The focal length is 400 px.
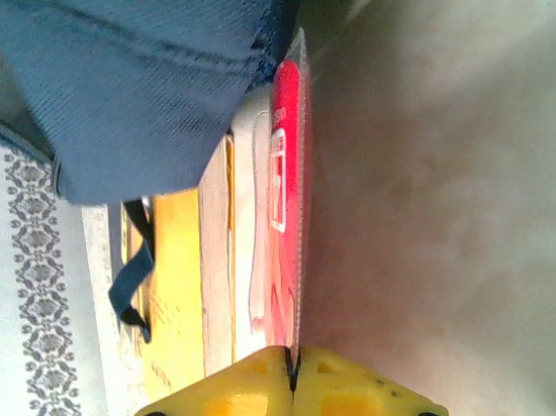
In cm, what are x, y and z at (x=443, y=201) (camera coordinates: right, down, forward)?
(4.1, -0.2, 9.7)

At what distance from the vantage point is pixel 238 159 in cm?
17.7

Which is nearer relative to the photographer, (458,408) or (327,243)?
(458,408)

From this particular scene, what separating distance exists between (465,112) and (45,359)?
76.0cm

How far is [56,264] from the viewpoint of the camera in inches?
27.68

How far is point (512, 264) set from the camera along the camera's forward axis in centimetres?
8.3

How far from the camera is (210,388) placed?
0.234 ft

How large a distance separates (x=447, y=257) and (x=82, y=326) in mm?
738

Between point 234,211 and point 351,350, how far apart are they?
0.083 meters

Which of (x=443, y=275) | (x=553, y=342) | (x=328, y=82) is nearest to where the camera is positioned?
(x=553, y=342)

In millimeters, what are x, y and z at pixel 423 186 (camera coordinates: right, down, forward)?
(37, -6, 101)

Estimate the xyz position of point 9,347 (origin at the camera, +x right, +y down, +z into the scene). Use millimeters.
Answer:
(-428, 224, 638)

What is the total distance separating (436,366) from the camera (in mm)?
101

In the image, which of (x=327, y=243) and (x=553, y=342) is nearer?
(x=553, y=342)

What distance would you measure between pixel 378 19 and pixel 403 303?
0.079 metres

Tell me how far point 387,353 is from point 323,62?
3.70 inches

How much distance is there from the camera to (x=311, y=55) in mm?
136

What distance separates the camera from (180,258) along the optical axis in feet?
0.759

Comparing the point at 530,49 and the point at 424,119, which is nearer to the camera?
the point at 530,49

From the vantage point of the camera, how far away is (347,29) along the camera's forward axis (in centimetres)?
12.0

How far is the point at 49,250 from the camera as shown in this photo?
70.3 centimetres

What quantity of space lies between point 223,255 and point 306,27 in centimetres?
10.7

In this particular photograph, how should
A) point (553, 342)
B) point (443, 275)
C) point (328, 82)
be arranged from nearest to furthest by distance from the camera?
point (553, 342)
point (443, 275)
point (328, 82)
